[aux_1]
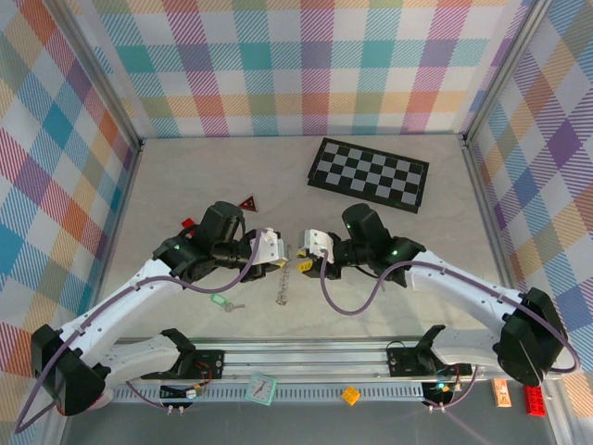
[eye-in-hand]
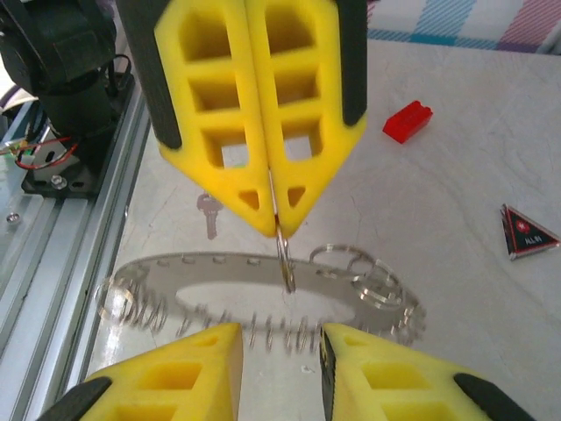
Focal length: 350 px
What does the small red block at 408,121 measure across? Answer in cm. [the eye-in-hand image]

3.6 cm

